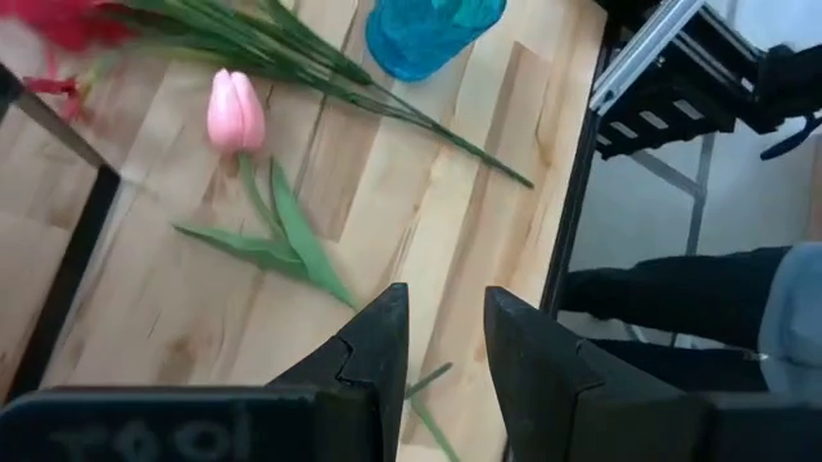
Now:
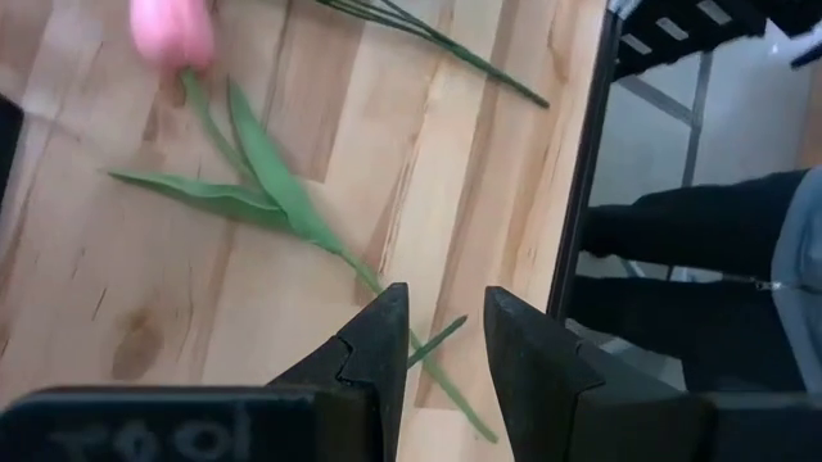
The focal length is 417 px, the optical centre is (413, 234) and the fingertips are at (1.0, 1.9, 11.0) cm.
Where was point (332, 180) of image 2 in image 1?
[345, 240]
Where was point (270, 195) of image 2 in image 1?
[294, 250]
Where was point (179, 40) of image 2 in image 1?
[240, 132]
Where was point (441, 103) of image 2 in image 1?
[440, 180]
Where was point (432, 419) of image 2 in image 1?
[417, 454]
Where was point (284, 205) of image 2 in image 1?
[304, 259]
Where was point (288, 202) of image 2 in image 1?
[308, 256]
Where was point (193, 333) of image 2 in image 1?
[221, 358]
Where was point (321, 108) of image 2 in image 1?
[342, 182]
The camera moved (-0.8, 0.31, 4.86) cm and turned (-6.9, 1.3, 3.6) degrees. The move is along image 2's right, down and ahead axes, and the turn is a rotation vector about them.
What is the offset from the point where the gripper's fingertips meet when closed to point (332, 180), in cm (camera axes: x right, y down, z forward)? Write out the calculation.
Same point in image 1: (345, 240)
Lens distortion: small
Without the rotation = (345, 240) rotated by (6.9, -1.3, -3.6) degrees = (334, 194)
Disparity in y = 194 − 180 = 14 px
Pixels from centre = 194 − 234 = -40 px
Depth = (focal length × move down − pixels from centre × move ahead) ÷ disparity = (417 × 0.31 − (-40) × 4.86) ÷ 14 = (129.27 − (-194.4)) ÷ 14 = 323.67 ÷ 14 = 23.1 cm
Right of the camera = (x − centre x) × depth ÷ focal length = (332 − 413) × 23.1 ÷ 417 = -4.5 cm
Down from the camera = (y − centre y) × depth ÷ focal length = (180 − 234) × 23.1 ÷ 417 = -3.0 cm
Offset = (right, down, depth) − fingertips = (-4.5, -3.0, 23.1) − (1.0, 1.9, 11.0) = (-5.5, -4.9, 12.1) cm
Would closing now pinch that exact spot? no
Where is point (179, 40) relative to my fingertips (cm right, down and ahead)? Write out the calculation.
Same point in image 1: (240, 132)
Lens distortion: small
Without the rotation = (240, 132) rotated by (6.9, -1.3, -3.6) degrees = (214, 88)
Disparity in y = 88 − 40 = 48 px
Pixels from centre = 88 − 234 = -146 px
Depth = (focal length × move down − pixels from centre × move ahead) ÷ disparity = (417 × 0.31 − (-146) × 4.86) ÷ 48 = (129.27 − (-709.56)) ÷ 48 = 838.83 ÷ 48 = 17.5 cm
Right of the camera ≈ -10.0 cm
Down from the camera ≈ -8.3 cm
Offset = (right, down, depth) − fingertips = (-10.0, -8.3, 17.5) − (1.0, 1.9, 11.0) = (-11.0, -10.2, 6.5) cm
Would closing now pinch that exact spot? no
